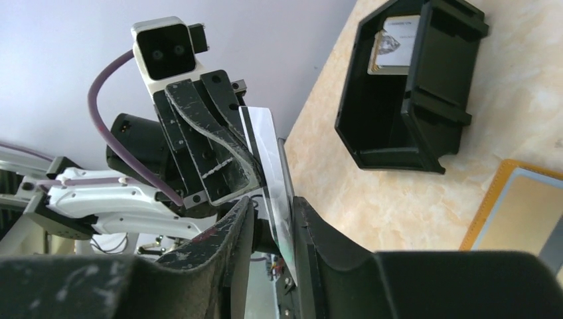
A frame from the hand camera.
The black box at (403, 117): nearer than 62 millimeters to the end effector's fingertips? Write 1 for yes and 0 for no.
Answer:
0
